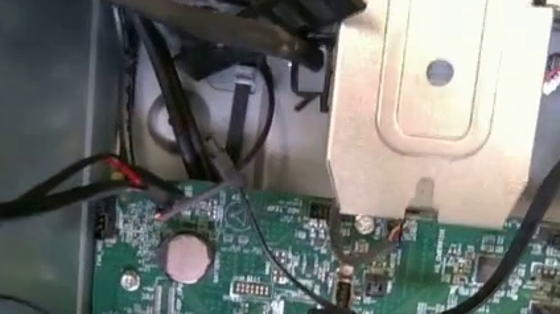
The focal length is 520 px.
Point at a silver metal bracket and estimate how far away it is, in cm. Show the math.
Position in the image: (441, 63)
Opposite edges: (344, 27), (546, 49)
Apparent size = sqrt((546 - 344)^2 + (49 - 27)^2) = 203 px
True size: about 4.8 cm
Depth = focal length * true size / apparent size = 520 * 4.8 / 203 = 12.3 cm
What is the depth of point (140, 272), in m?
0.221
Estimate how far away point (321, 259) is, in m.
0.214
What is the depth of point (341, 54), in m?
0.123
